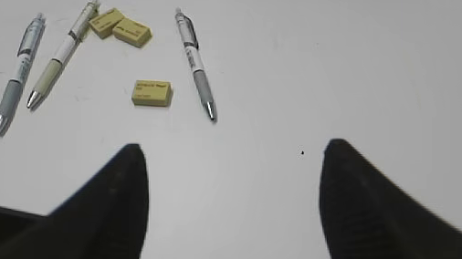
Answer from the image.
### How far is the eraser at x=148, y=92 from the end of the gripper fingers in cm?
27.5 centimeters

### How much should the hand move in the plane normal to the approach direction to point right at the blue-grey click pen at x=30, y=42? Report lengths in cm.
left by 19.0 centimeters, down by 6.8 centimeters

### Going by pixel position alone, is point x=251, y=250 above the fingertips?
no

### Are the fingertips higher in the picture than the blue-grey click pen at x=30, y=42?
no

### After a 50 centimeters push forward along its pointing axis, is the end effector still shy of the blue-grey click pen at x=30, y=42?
no

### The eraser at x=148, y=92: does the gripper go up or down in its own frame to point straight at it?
down

